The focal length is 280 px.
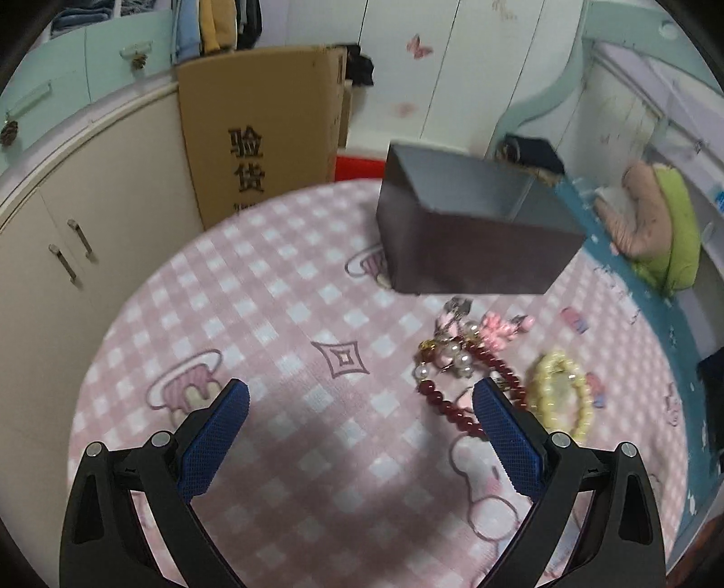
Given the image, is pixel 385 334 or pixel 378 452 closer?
pixel 378 452

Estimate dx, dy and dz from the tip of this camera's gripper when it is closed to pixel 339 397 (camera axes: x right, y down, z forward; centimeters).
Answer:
(-1.2, 1.4, 0.9)

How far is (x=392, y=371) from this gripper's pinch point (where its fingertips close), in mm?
27

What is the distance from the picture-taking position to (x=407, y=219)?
0.152 metres

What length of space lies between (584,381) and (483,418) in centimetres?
12.6

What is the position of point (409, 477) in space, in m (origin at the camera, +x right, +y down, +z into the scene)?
(0.023, 0.085, 0.117)

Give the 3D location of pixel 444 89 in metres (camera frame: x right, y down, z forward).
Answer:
(0.399, -1.053, 1.039)

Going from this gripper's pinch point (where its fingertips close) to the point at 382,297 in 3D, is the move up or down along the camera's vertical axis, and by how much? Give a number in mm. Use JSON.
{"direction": "up", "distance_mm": 39}

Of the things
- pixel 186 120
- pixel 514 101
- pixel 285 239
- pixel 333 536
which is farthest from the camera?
pixel 514 101

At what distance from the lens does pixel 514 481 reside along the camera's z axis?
0.068m

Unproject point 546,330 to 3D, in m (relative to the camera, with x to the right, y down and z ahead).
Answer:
(0.143, 0.021, 0.184)

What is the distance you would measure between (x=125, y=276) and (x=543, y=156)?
1694 mm

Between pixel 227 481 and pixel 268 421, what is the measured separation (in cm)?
3.9

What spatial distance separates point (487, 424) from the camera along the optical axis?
9.5 centimetres

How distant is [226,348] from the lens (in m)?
0.145

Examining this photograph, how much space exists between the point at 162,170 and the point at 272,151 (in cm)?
33.5

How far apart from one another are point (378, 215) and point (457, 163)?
0.081 meters

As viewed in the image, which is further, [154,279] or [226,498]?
[154,279]

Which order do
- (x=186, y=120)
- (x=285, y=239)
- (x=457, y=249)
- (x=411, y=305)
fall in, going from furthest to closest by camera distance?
1. (x=186, y=120)
2. (x=285, y=239)
3. (x=411, y=305)
4. (x=457, y=249)

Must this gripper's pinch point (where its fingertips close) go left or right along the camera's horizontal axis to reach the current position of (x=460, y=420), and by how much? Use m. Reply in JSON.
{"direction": "right", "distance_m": 0.052}

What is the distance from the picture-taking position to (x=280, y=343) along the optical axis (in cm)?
15.3

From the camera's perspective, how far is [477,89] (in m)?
1.009

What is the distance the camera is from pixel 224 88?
50.1cm

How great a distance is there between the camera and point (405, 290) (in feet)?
0.598

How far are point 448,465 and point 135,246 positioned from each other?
0.812 m

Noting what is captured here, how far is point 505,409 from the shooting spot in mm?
85
